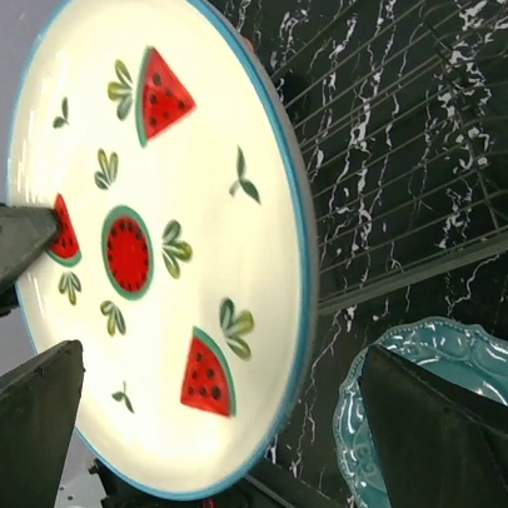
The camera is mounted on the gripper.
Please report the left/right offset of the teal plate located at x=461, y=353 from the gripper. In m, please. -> 0.207 m right
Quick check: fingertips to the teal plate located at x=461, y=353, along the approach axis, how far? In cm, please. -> 14.5 cm
